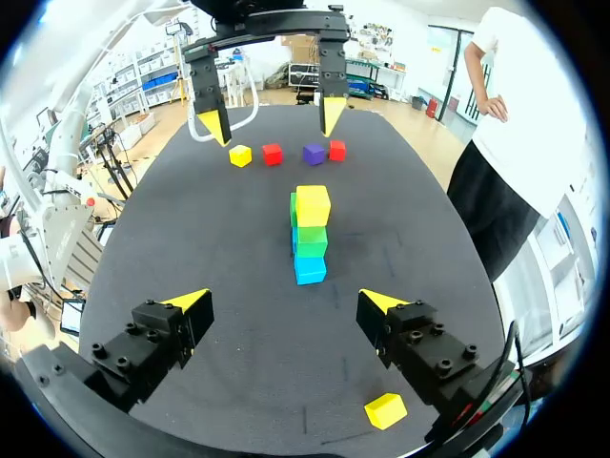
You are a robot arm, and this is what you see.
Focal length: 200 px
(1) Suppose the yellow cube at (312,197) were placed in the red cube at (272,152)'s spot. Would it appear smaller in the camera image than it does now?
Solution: Yes.
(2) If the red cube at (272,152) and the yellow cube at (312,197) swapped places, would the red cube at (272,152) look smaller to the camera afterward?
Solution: No.
